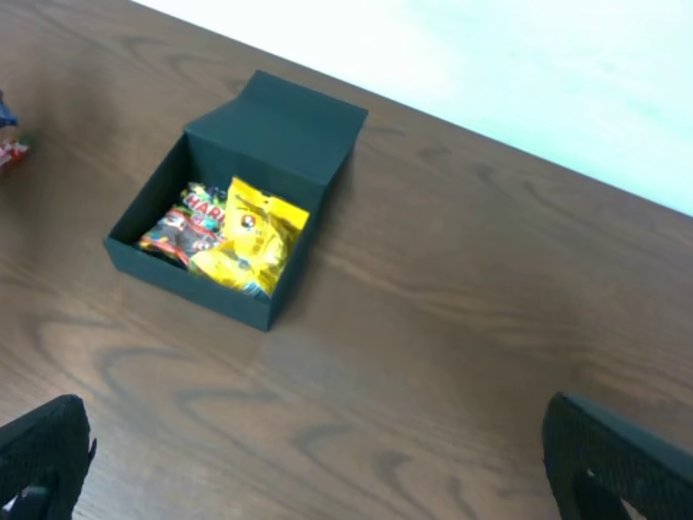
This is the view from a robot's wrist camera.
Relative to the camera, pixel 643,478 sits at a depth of 0.07 metres.
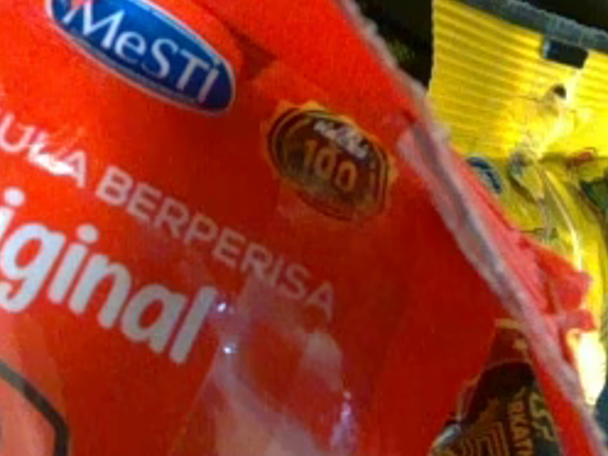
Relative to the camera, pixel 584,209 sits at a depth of 0.18 metres.
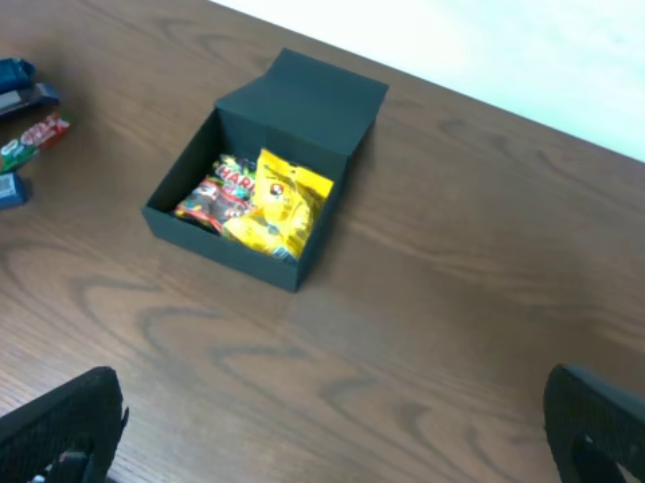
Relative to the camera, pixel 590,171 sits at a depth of 0.72 metres.
